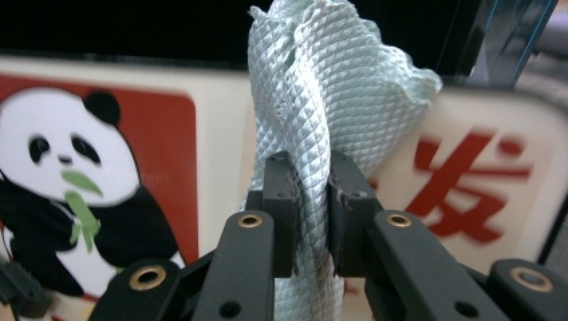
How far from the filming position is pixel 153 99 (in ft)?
0.435

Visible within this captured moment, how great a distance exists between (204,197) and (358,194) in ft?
0.297

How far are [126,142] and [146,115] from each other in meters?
0.019

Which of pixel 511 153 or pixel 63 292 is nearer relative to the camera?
pixel 511 153

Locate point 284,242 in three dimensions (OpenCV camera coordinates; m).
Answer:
(0.000, 0.022, 0.076)

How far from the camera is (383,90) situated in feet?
0.289

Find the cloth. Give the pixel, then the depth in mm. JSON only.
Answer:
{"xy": [327, 86], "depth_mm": 91}

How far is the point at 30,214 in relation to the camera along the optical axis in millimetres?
173

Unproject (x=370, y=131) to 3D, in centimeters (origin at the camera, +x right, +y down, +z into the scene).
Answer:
(2.8, -0.9, 9.3)

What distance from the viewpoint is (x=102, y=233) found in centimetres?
16.4

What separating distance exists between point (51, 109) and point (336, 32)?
146mm

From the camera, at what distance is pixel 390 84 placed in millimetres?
87

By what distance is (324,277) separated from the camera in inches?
3.54

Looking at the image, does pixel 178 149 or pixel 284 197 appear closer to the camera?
pixel 284 197

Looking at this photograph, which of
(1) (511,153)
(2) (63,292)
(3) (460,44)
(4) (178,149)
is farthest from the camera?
(3) (460,44)

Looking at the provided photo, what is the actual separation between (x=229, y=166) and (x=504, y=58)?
194.6 centimetres

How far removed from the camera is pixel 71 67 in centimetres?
13.6

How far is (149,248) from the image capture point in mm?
161
